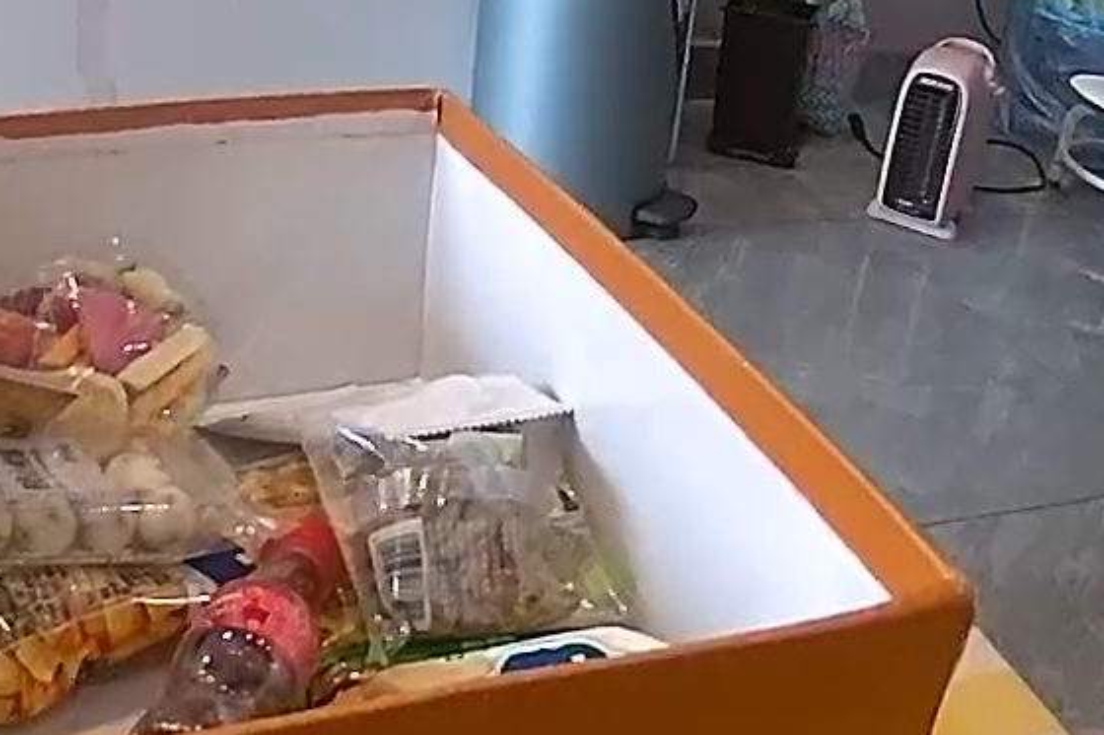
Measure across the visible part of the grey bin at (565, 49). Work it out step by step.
Real size ≈ 23.4 cm
Edges: (478, 39), (685, 63)
Size in pixels = √((685 - 478)² + (63 - 39)²) = 208 px
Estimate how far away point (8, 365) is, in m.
0.381
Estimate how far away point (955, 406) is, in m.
1.418
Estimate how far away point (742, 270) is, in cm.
164.9
